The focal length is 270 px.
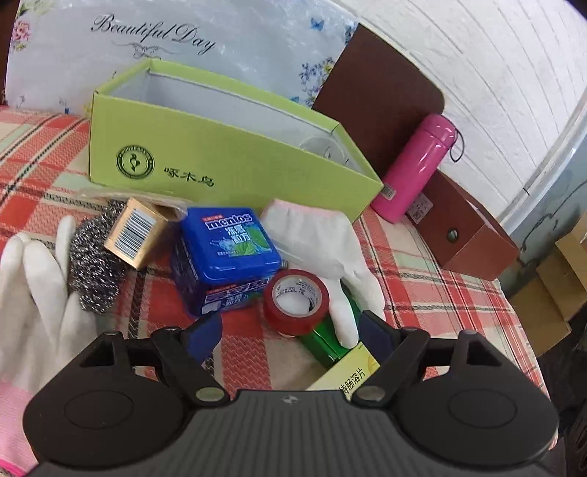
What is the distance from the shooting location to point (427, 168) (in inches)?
14.84

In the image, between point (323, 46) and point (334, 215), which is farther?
point (323, 46)

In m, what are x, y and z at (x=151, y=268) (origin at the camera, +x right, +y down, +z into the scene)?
(-0.101, 0.015, 0.182)

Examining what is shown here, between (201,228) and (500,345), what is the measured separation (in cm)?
52.7

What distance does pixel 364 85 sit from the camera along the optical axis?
33.1cm

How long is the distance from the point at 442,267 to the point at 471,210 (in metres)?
0.108

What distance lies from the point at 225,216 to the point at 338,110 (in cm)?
28.0

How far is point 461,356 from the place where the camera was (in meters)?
0.072

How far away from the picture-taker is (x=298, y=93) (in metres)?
0.325

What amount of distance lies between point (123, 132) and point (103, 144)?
0.076ft

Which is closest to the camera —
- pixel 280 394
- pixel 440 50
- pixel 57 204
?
pixel 280 394

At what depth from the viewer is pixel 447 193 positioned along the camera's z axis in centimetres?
41.7

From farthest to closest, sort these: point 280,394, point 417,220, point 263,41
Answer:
1. point 417,220
2. point 263,41
3. point 280,394

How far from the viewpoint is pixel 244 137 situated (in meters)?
0.199

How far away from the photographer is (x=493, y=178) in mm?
538

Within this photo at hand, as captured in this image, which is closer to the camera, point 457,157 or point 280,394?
point 280,394

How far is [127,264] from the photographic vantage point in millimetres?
144

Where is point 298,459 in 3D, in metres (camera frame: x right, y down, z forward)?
(0.002, 0.040, 0.040)

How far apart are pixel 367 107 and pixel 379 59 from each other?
8.0 centimetres

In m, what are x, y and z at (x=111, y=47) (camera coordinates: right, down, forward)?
(-0.224, -0.252, 0.215)

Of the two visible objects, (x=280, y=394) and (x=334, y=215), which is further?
(x=334, y=215)

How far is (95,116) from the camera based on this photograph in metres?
0.155

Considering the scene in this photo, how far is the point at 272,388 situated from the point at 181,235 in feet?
0.382
